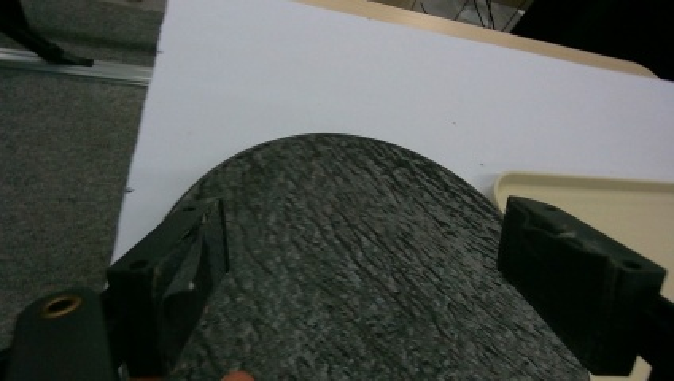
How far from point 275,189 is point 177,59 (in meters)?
0.148

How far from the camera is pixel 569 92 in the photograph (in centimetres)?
42.7

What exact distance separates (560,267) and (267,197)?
0.139 metres

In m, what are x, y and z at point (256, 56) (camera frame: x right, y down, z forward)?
(-0.067, -0.111, 0.285)

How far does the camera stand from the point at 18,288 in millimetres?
688

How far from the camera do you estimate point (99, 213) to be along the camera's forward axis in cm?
81.3

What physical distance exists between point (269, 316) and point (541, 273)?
111 mm

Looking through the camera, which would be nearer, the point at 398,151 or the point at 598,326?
the point at 598,326

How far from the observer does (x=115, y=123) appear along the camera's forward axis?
0.979 m

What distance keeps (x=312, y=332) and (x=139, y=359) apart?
0.328ft

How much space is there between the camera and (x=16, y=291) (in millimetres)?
685

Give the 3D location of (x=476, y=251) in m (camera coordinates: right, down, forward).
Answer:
(0.080, 0.035, 0.198)

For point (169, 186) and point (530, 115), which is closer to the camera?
point (169, 186)

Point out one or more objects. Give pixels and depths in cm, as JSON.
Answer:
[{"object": "plate", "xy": [358, 262], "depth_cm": 17.8}]

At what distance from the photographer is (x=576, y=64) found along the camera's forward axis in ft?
1.634

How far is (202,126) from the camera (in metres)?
0.224

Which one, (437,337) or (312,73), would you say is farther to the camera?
(312,73)

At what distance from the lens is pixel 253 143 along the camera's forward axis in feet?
0.745
